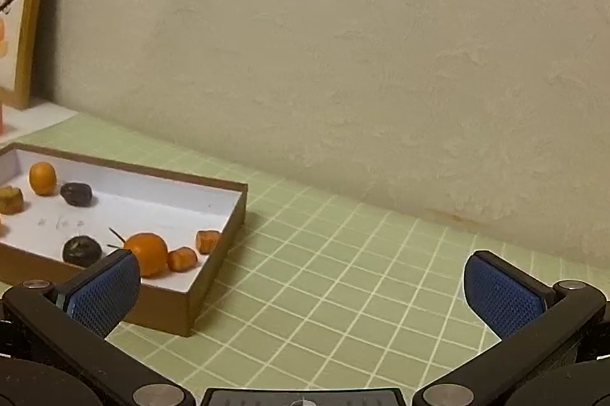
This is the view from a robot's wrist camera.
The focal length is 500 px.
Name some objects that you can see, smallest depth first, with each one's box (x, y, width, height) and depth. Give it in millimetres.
- dark round fruit: [62, 236, 40, 31], 421 mm
- orange fruit: [123, 233, 46, 45], 426 mm
- orange fruit: [168, 247, 30, 26], 449 mm
- dark round fruit: [60, 182, 33, 25], 527 mm
- orange fruit: [28, 162, 29, 34], 533 mm

